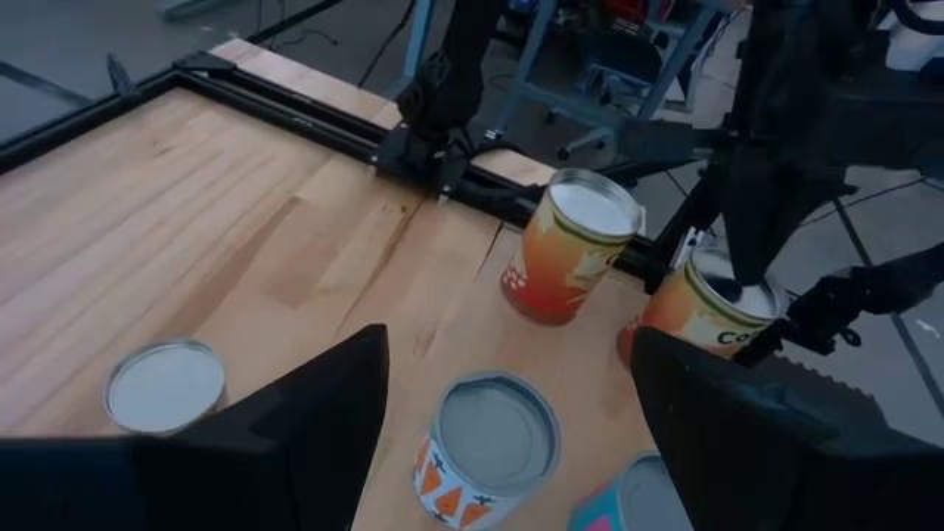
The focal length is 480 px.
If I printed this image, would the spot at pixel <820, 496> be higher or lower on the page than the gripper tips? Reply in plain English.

The spot at pixel <820, 496> is lower in the image.

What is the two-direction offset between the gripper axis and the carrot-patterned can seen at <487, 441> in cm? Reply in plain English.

I'd say 0 centimeters to the left and 11 centimeters down.

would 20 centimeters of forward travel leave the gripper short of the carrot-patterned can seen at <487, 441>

No.

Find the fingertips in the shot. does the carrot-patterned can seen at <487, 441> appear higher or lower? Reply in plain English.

In the shot, the carrot-patterned can seen at <487, 441> appears lower than the fingertips.

